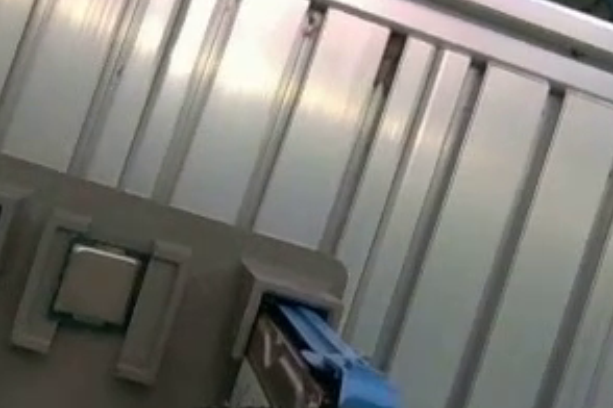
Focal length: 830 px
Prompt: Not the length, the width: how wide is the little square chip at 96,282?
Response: about 0.031m

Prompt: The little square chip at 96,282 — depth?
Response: about 0.357m

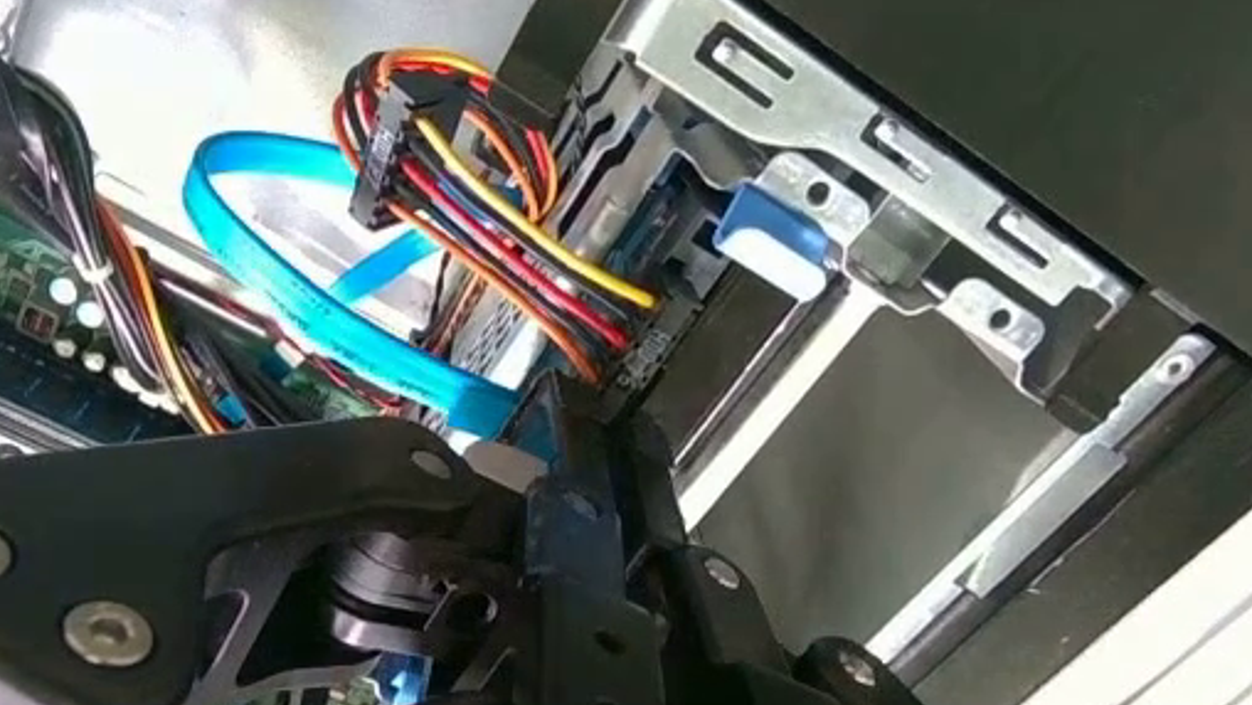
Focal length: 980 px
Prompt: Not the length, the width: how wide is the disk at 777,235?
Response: about 0.010m

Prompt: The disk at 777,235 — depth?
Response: about 0.137m

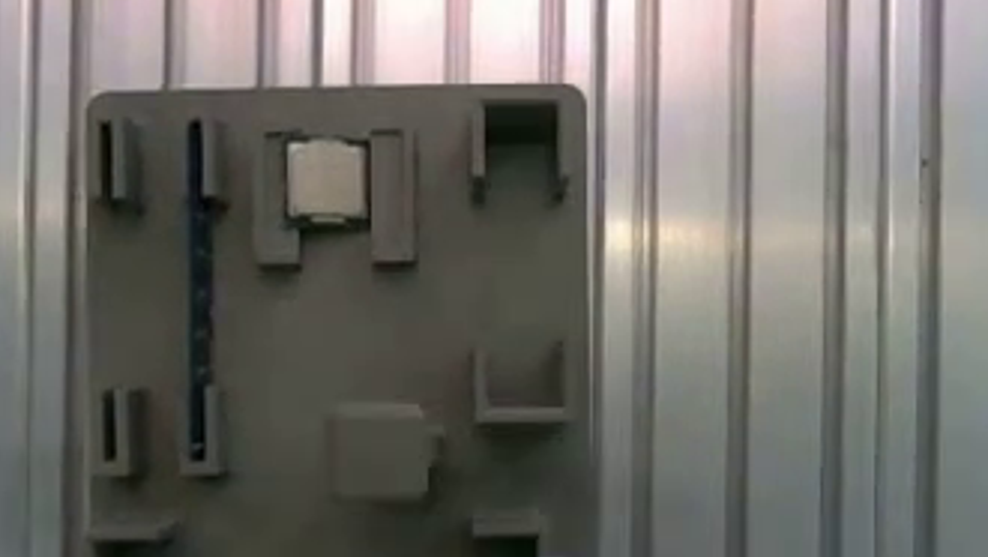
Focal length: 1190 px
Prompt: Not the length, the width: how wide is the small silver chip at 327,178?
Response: about 0.031m

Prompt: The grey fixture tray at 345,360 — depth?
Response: about 0.493m

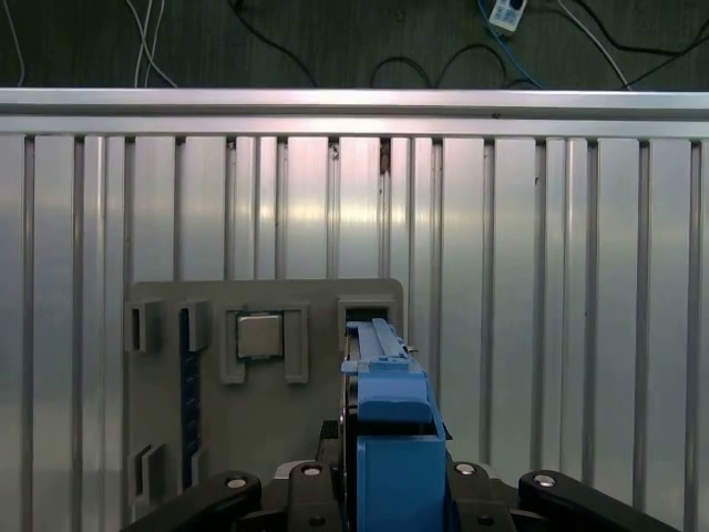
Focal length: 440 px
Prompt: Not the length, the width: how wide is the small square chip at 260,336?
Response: about 0.033m

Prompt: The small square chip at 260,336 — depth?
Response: about 0.323m

